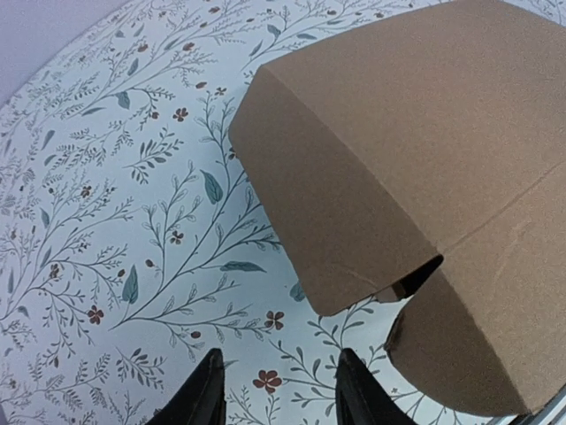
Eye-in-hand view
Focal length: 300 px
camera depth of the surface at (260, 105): 188 mm
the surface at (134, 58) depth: 325 mm
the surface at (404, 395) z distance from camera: 175 mm
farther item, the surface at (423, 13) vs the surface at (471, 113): The surface at (423, 13)
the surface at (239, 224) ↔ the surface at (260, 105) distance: 94 mm
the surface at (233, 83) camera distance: 282 mm
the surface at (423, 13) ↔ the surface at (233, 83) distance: 188 mm
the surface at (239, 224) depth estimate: 234 mm
